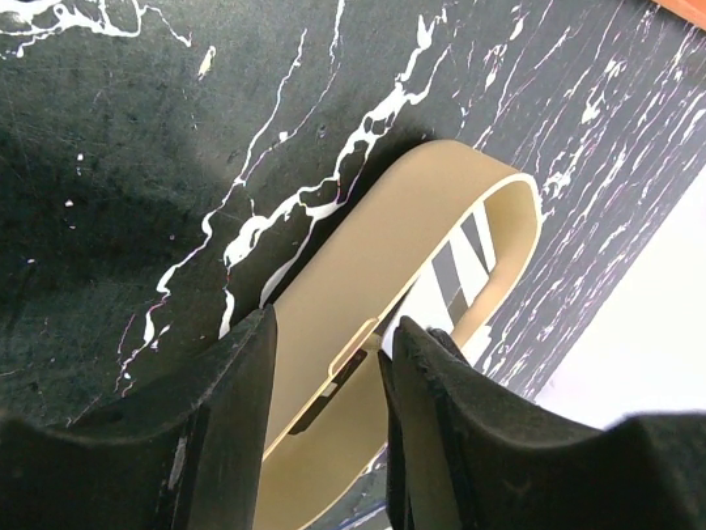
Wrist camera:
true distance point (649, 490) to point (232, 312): 16.9 centimeters.
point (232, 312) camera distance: 18.9 centimeters.
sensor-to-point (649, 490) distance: 3.3 centimeters.
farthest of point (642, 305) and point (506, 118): Point (642, 305).
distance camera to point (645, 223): 66.2 centimeters.
